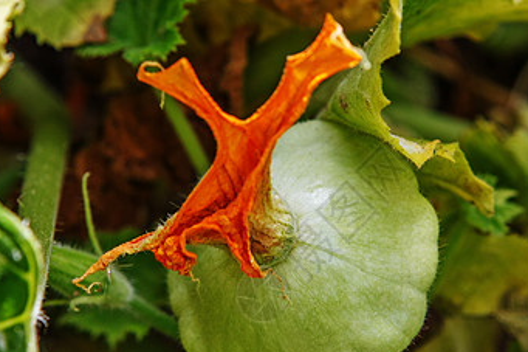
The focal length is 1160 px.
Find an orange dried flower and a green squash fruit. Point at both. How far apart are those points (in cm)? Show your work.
Orange dried flower: pixel (234, 158), depth ≈ 32.4 cm
Green squash fruit: pixel (318, 273), depth ≈ 34.8 cm
Offset in the image plane ≈ 4.0 cm
Depth offset = 34.8 − 32.4 = 2.4 cm
Straight-line distance = √(offset in the image plane² + depth offset²) = √(4.0² + 2.4²) = 4.7 cm
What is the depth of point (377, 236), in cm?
35.5
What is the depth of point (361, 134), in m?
0.37
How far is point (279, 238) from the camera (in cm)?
34.4
